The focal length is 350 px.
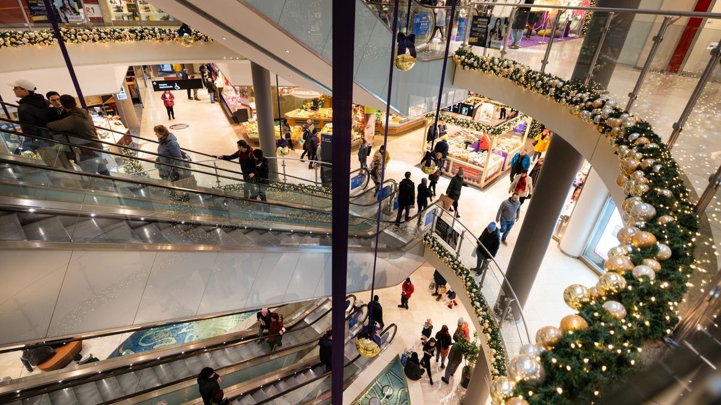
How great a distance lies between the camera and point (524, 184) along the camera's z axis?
8.27 meters

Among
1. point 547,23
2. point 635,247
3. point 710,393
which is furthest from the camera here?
point 547,23

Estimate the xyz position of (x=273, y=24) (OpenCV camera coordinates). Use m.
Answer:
(-1.10, -2.26, 4.41)

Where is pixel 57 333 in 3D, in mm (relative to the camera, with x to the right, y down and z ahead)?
(-2951, 1283, 3398)

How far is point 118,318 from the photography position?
12.4ft

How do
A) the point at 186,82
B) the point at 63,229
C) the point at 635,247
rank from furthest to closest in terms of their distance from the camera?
the point at 186,82 > the point at 63,229 > the point at 635,247

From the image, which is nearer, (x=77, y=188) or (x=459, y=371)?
(x=77, y=188)

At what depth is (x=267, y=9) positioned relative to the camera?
4258 millimetres

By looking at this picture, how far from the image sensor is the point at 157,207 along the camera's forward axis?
14.2ft

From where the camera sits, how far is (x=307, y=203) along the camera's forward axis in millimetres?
6258

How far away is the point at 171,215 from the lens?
4387mm

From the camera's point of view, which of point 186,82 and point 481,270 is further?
point 186,82

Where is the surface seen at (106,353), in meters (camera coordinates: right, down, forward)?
(-4.97, 2.95, 6.81)

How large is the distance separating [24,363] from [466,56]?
9207 mm

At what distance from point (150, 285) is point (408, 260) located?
14.9ft

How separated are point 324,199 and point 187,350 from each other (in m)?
3.32

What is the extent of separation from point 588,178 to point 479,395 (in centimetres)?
512

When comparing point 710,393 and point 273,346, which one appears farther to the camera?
point 273,346

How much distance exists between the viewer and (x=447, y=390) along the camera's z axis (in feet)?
24.5

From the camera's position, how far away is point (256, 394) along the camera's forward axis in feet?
18.5

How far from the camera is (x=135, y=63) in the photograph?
31.1 ft

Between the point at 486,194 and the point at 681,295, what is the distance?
9.81 m

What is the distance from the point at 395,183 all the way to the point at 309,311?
137 inches
